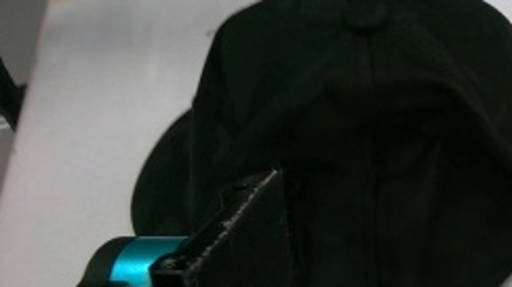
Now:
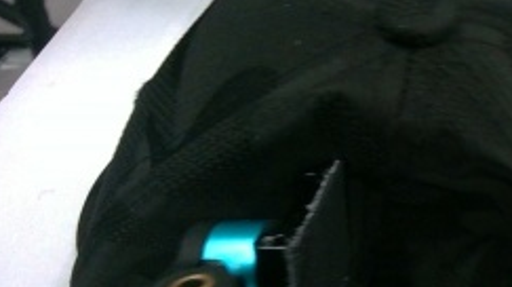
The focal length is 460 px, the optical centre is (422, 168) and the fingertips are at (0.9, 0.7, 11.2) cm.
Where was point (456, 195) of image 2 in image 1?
[419, 115]
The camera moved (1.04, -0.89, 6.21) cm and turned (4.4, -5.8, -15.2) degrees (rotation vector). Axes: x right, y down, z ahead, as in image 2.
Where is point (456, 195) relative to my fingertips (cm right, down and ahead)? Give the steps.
Match in image 1: (419, 115)
Lens distortion: small
With the camera's turn undone = (419, 115) rotated by (-4.4, 5.8, 15.2) degrees = (474, 157)
Parallax in y = 157 - 195 = -38 px
Pixels from centre = 157 - 168 = -11 px
Depth = (focal length × move down - pixels from centre × move ahead) / parallax = (460 × (-0.89) - (-11) × 6.21) / (-38) = (-409.4 - (-68.31)) / (-38) = -341.09 / (-38) = 9.0 cm
Right of the camera = (x - centre x) × depth / focal length = (456 - 422) × 9.0 / 460 = 0.7 cm
Down from the camera = (y - centre y) × depth / focal length = (195 - 168) × 9.0 / 460 = 0.5 cm
Offset = (right, down, depth) - fingertips = (0.7, 0.5, 9.0) - (0.9, 0.7, 11.2) = (-0.2, -0.2, -2.2) cm
Is that point where the fingertips would close? yes
